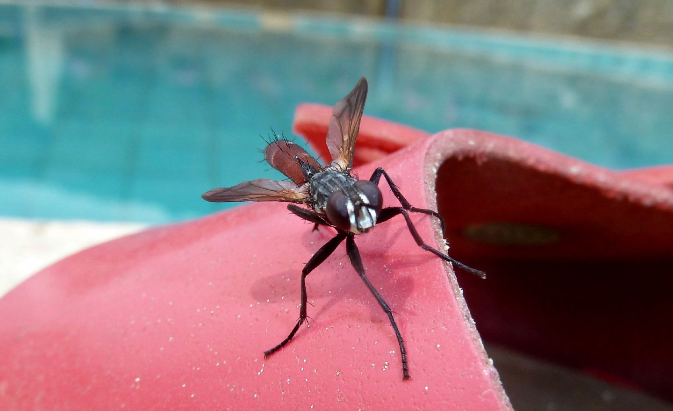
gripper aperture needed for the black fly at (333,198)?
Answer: 0.9 cm.
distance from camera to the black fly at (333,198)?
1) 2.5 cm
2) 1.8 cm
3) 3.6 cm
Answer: 3
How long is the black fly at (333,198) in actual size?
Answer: 1.3 cm.
